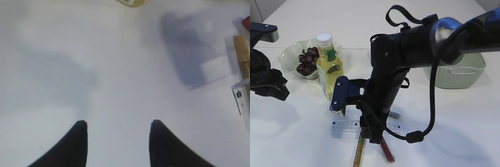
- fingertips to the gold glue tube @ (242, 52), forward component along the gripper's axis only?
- 152 mm
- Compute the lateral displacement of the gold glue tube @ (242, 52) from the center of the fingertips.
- Right by 153 mm
